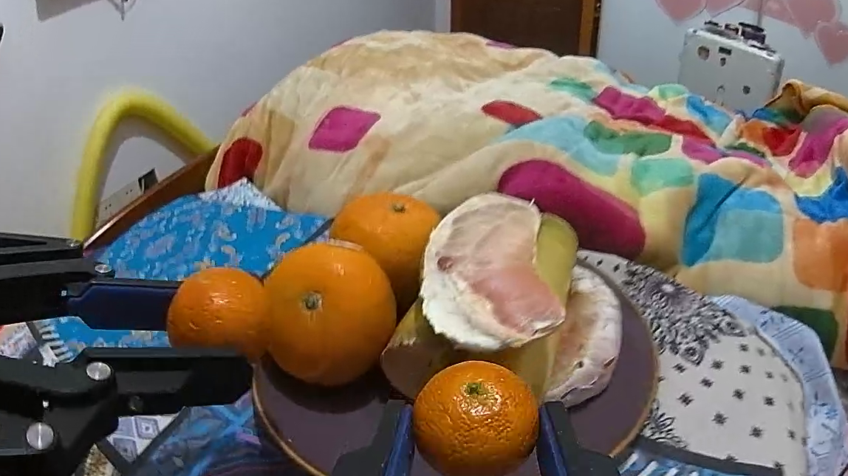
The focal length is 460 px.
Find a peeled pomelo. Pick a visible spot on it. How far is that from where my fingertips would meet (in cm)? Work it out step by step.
Where the fingertips would meet: pixel (474, 431), depth ~ 12.9 cm
Peeled pomelo: pixel (485, 294), depth ~ 16.8 cm
Forward = object depth - fingertip depth = 16.8 - 12.9 = 3.9 cm
Right of the fingertips ~ 0.5 cm
Down from the fingertips ~ -4.1 cm
Total distance = sqrt(forward**2 + right**2 + down**2) = sqrt(3.9**2 + 0.5**2 + (-4.1)**2) = 5.7 cm
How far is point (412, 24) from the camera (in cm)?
221.5
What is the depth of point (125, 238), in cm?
33.2
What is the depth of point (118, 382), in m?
0.090
